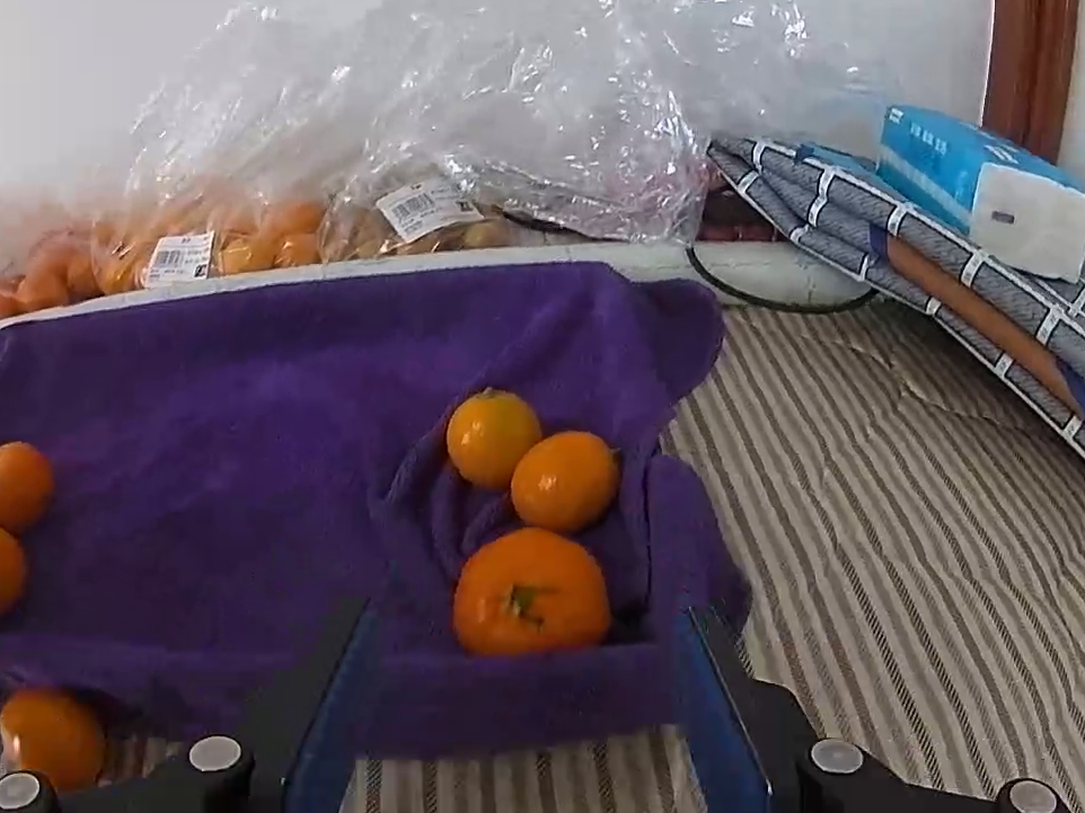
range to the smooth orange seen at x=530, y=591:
17.1cm
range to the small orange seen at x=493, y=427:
23.4cm
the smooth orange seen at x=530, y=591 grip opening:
4.0cm
